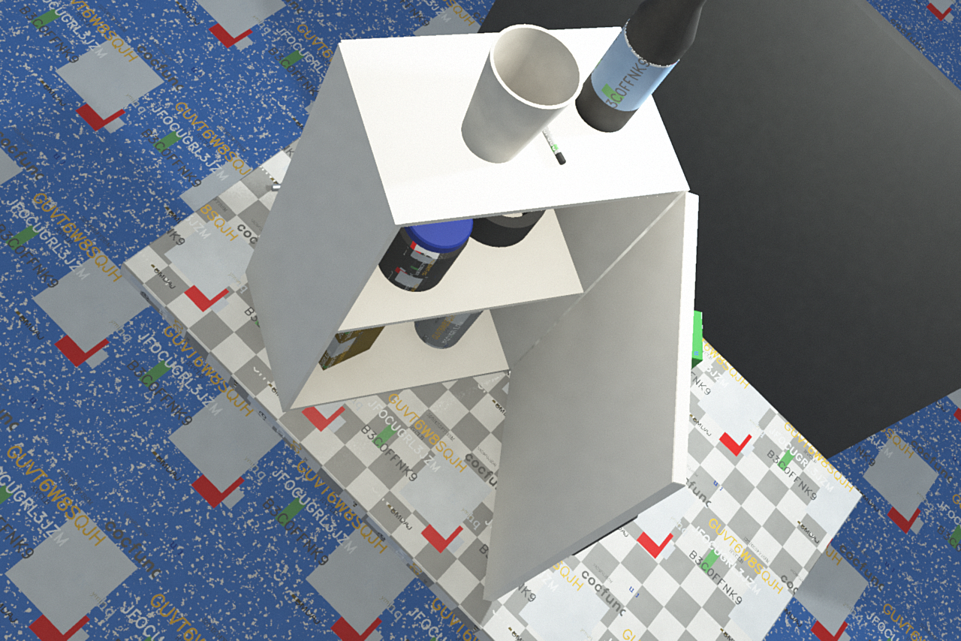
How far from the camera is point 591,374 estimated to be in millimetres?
1340

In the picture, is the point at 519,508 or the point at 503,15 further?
the point at 503,15

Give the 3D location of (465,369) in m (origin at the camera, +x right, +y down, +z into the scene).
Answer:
(-0.020, 0.065, 1.605)

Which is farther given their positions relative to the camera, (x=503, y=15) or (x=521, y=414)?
(x=503, y=15)

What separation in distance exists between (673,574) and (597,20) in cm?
83.7

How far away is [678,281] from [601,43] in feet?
0.896

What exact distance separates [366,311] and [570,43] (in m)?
0.356

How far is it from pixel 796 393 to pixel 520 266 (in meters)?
0.847

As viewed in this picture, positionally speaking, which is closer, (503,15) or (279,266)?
(279,266)

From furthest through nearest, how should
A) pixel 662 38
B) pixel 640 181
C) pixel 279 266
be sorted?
pixel 279 266 → pixel 640 181 → pixel 662 38

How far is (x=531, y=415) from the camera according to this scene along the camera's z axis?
1500 mm

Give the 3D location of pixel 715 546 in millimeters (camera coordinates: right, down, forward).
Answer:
(316, 304, 1636)

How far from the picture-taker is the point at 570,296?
1456mm

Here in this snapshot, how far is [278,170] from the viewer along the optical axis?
64.59 inches

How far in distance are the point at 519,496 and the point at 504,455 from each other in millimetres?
107

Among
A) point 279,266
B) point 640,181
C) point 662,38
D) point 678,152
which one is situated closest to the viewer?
point 662,38

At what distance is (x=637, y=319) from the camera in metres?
1.257

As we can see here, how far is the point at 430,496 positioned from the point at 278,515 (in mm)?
897

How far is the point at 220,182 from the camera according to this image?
8.524 feet

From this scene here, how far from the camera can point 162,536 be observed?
2250mm

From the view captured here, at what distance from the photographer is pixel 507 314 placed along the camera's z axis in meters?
1.611

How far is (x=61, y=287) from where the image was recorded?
2379 mm

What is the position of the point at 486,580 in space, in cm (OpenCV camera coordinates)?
(0.7, 32.0, 149.4)
